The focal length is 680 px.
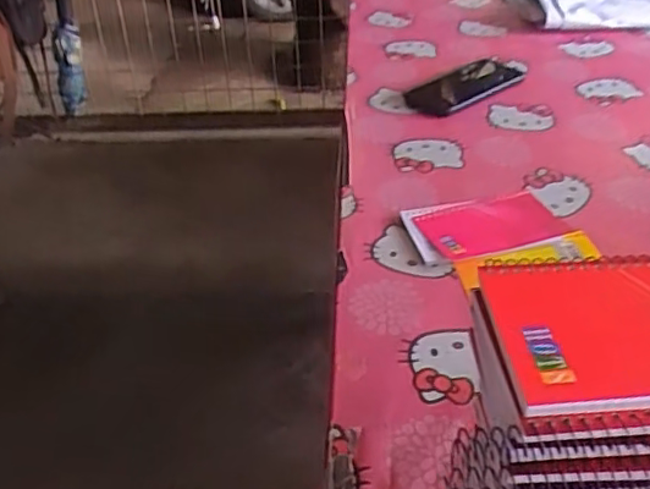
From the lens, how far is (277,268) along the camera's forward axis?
1.861 meters

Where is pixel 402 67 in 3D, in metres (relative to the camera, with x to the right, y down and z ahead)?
(0.110, -0.251, 0.969)

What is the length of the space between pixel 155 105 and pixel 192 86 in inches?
7.79

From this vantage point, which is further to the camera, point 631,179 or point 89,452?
point 89,452

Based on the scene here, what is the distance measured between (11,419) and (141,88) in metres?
0.943

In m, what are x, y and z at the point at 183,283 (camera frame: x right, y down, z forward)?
(-0.379, 0.103, 1.827)

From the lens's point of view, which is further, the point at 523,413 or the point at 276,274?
the point at 276,274

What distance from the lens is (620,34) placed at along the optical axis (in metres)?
1.036

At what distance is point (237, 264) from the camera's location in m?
1.841

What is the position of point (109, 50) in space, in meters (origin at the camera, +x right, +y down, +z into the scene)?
(-0.570, -0.512, 1.799)

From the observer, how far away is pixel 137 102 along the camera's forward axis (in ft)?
6.350

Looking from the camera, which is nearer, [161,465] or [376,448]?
[376,448]

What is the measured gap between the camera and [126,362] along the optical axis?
179.6cm

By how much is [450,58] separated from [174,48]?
3.078 ft

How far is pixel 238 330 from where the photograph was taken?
1.808 m

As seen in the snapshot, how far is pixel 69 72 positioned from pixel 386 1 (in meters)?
0.759

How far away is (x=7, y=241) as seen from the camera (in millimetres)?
1797

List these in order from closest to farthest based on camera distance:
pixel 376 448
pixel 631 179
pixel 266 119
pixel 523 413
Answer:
pixel 523 413 → pixel 376 448 → pixel 631 179 → pixel 266 119

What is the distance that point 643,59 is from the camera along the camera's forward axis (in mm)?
976

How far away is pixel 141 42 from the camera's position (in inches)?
67.94

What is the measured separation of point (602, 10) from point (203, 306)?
1.199 metres

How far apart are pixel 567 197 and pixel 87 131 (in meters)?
1.323

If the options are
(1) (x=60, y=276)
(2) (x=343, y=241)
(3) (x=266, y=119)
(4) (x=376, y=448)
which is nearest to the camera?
(4) (x=376, y=448)
